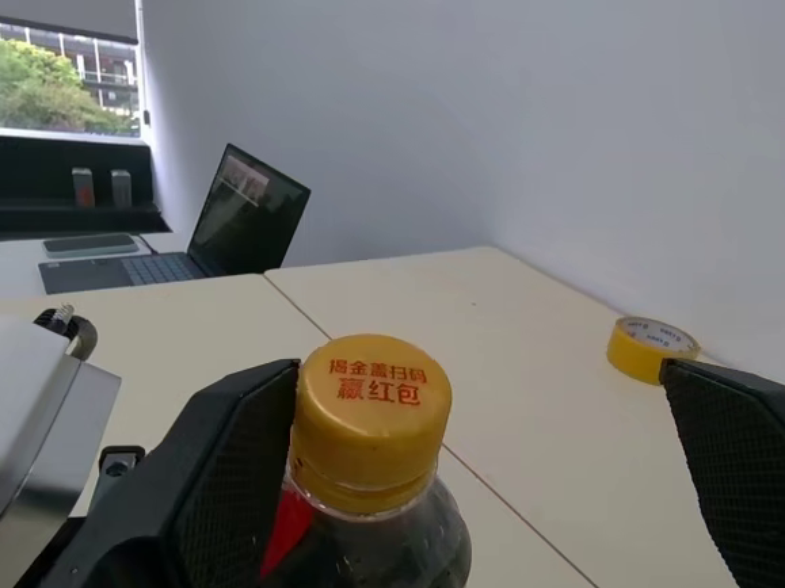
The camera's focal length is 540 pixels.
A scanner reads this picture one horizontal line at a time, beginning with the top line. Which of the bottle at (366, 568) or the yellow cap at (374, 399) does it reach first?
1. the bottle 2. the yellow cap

2

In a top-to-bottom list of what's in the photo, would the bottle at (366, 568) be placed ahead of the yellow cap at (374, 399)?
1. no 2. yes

1

